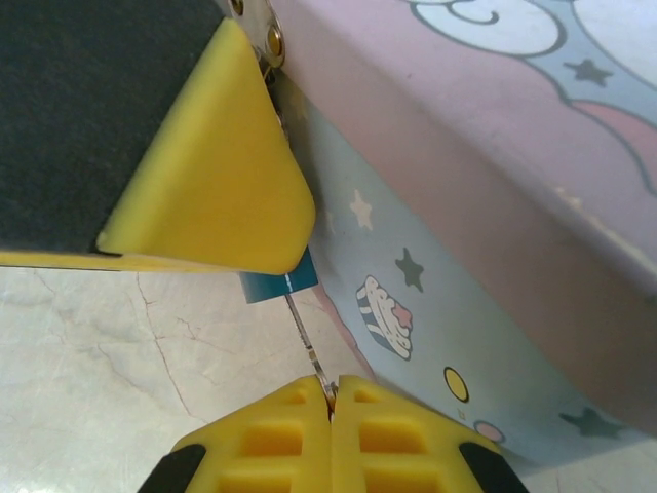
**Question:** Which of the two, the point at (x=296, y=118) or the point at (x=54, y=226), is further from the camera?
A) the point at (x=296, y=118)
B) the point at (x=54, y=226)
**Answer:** A) the point at (x=296, y=118)

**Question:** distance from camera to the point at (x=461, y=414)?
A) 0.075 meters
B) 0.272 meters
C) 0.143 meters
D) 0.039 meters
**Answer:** A) 0.075 meters

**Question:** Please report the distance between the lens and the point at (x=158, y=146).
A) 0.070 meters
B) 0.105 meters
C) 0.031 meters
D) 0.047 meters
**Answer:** D) 0.047 meters

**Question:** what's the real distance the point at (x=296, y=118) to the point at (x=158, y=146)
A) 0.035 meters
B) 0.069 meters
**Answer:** A) 0.035 meters

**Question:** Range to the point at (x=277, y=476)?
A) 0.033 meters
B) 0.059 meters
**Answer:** B) 0.059 meters

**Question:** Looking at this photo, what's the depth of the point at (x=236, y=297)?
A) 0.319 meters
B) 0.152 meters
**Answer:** B) 0.152 meters

